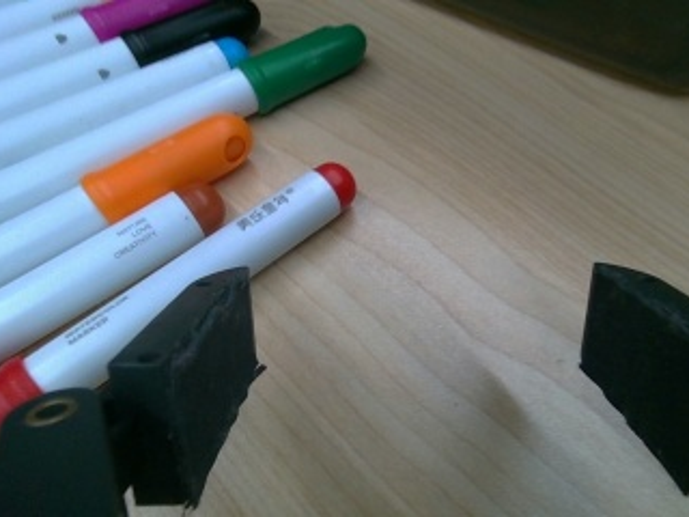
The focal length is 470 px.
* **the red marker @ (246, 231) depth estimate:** 13 centimetres.
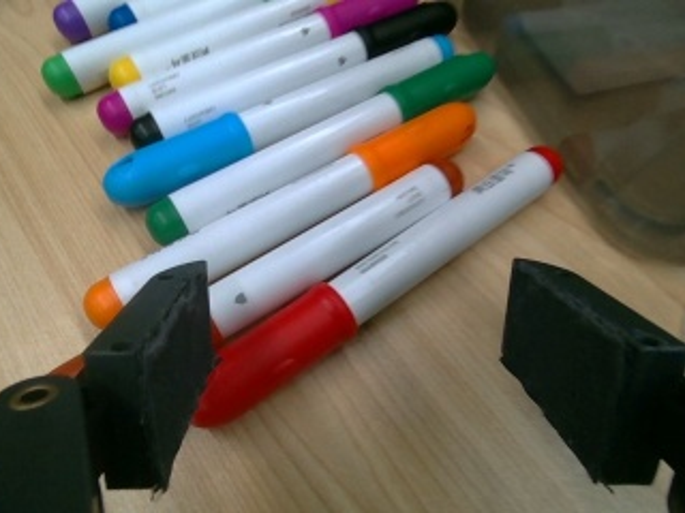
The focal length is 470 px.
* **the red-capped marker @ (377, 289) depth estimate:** 13 centimetres.
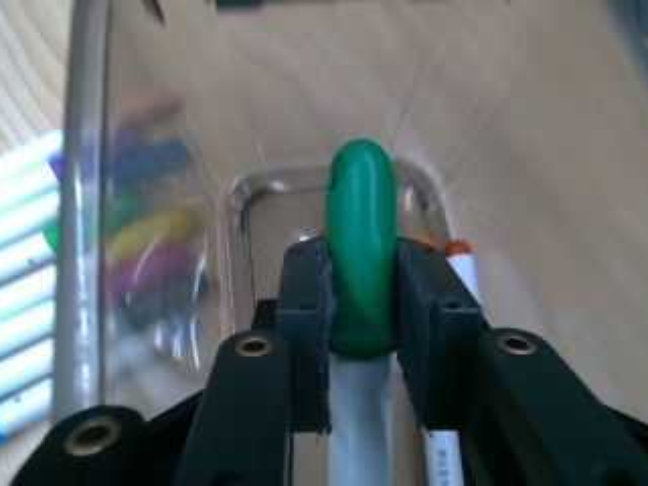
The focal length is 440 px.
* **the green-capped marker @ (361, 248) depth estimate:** 10 centimetres.
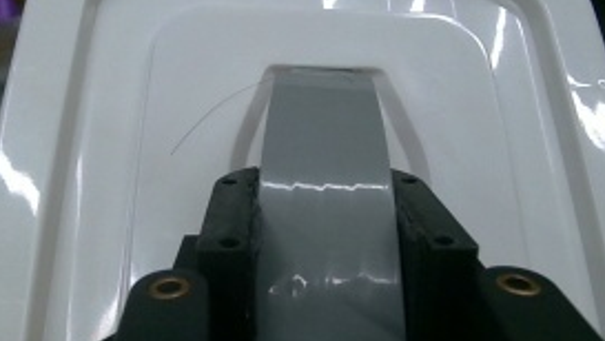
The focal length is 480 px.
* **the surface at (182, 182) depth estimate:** 11 centimetres.
